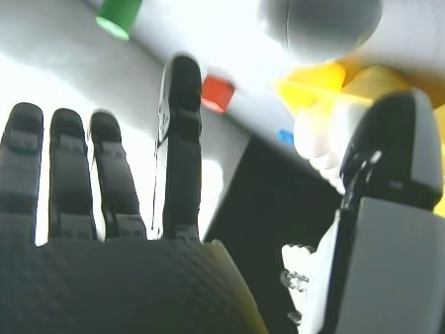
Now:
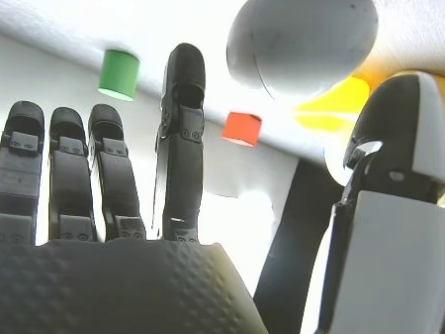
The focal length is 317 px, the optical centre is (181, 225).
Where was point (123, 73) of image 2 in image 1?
[124, 11]
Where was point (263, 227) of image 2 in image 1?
[211, 194]
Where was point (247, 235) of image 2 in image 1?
hidden
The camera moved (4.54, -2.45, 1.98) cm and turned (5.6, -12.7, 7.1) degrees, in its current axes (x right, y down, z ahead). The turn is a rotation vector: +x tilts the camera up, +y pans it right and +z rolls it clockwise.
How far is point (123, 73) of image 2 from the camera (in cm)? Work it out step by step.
Same point in image 1: (124, 11)
Lens distortion: too large to triangulate
Depth by eye ~ 29.3 cm
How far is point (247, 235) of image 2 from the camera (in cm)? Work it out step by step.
Same point in image 1: hidden, so can't triangulate
Depth by eye ~ 65.0 cm
